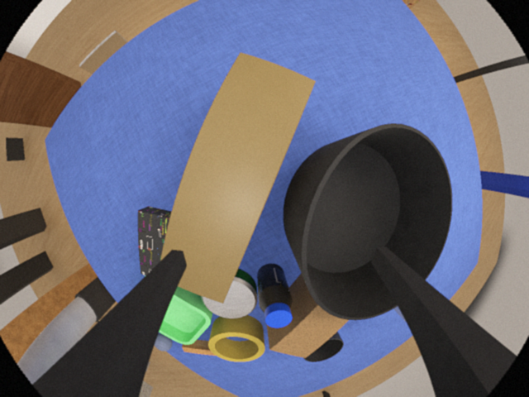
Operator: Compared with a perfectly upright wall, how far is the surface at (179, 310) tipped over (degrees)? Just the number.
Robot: 90
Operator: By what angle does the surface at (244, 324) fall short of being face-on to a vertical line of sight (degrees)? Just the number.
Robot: 90
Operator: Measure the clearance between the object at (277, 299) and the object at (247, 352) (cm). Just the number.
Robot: 8
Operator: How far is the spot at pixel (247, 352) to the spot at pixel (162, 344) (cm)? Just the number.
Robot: 17
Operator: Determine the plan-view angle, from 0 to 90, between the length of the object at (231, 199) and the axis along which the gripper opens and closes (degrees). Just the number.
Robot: 68
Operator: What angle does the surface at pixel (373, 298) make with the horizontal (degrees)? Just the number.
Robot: 89
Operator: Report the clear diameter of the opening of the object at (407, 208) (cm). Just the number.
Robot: 22
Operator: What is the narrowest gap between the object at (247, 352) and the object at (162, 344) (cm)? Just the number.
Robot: 10
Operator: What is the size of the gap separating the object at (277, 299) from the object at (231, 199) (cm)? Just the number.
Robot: 4
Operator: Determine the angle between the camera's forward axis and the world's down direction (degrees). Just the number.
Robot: 10
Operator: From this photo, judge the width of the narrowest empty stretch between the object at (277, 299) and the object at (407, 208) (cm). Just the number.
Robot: 3
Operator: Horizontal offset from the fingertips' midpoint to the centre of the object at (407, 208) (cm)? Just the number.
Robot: 14
